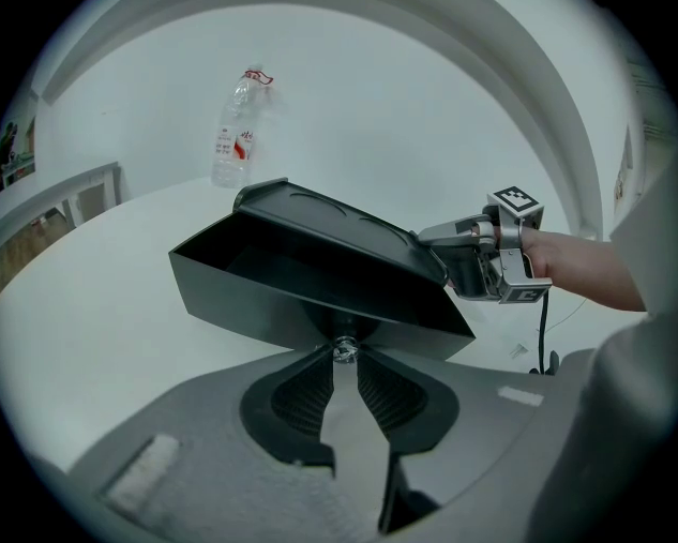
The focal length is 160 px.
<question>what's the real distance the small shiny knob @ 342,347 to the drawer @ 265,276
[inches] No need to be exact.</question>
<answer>4 inches</answer>
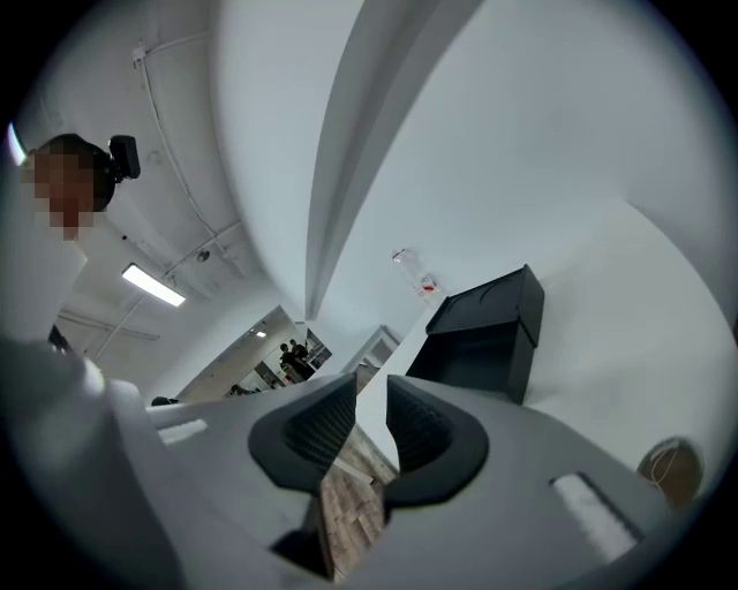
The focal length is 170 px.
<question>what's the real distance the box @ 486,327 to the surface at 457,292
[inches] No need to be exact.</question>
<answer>17 inches</answer>
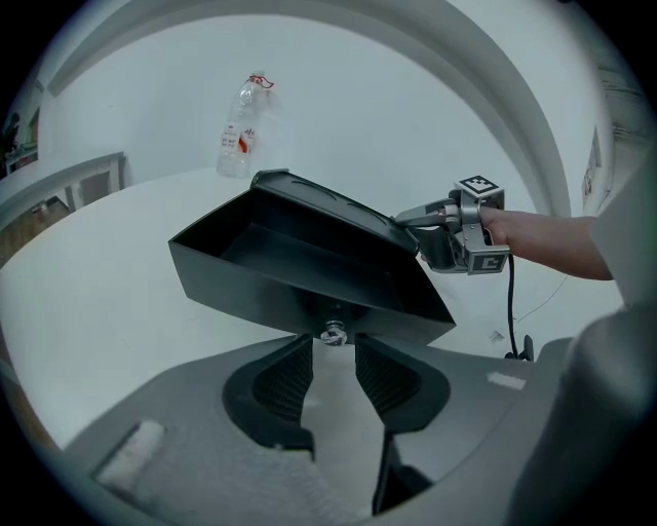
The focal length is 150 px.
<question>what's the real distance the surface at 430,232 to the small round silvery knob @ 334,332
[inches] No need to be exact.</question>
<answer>9 inches</answer>
